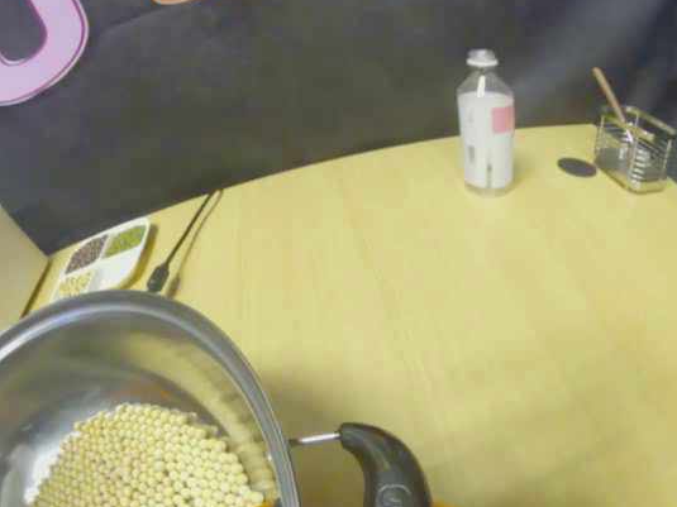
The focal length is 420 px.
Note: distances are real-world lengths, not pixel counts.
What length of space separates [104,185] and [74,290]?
20.1 cm

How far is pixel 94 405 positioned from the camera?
0.693 ft

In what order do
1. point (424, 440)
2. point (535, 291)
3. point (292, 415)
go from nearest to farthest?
point (424, 440)
point (292, 415)
point (535, 291)

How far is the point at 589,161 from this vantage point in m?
0.50

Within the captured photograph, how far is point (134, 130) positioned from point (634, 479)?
70.8 cm

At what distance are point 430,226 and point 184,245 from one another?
318mm

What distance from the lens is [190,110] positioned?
512 millimetres

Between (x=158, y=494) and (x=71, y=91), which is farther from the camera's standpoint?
(x=71, y=91)

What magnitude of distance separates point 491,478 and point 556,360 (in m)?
0.12

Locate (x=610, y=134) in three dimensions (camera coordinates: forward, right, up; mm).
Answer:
(431, 352, 201)

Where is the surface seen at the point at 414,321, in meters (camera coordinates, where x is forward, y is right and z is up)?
(0.341, 0.066, -0.066)

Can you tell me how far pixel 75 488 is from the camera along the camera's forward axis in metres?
0.17

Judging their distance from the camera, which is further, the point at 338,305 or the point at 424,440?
the point at 338,305

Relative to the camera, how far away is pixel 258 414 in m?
0.13

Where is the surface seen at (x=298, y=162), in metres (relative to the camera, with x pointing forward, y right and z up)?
(0.608, -0.061, 0.161)

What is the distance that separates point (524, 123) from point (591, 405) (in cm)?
53.0

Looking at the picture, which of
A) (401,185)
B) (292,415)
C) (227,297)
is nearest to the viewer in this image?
(292,415)

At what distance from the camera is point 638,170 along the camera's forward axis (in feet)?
1.31

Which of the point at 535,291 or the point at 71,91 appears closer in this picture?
the point at 535,291

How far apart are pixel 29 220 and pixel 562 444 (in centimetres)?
79.5

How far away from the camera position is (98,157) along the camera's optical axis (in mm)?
521

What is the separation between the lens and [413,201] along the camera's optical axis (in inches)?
19.08

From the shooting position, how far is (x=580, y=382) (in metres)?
0.26
